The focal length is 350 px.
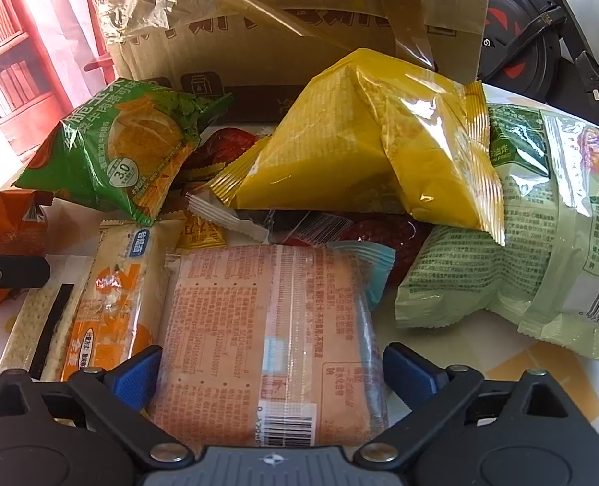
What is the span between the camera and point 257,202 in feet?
0.530

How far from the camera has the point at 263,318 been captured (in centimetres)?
11.5

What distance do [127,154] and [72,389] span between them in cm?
15.6

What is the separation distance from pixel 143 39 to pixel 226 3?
77 mm

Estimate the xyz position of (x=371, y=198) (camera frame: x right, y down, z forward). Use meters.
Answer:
(0.033, -0.021, 0.162)

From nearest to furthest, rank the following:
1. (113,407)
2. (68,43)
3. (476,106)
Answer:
(113,407) < (476,106) < (68,43)

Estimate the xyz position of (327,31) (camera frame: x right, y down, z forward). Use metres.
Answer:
(0.021, -0.145, 0.213)

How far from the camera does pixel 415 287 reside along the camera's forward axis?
0.154 metres

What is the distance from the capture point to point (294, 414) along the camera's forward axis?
0.094 meters

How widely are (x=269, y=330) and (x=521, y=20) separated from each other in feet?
3.942

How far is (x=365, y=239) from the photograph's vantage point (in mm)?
180

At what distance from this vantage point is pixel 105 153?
0.182 m

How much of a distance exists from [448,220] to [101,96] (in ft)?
0.751

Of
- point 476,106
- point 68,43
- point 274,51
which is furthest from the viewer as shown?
point 68,43

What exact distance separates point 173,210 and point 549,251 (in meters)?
0.199

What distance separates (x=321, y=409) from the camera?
95mm

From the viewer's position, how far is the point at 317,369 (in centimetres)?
10.3

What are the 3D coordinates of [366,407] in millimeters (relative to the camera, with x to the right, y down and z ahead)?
(20, 47, 95)

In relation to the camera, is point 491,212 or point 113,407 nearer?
point 113,407

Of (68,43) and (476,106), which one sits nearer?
(476,106)

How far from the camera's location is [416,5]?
0.605ft

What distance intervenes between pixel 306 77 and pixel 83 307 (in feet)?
0.697

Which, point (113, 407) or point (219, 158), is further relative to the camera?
point (219, 158)
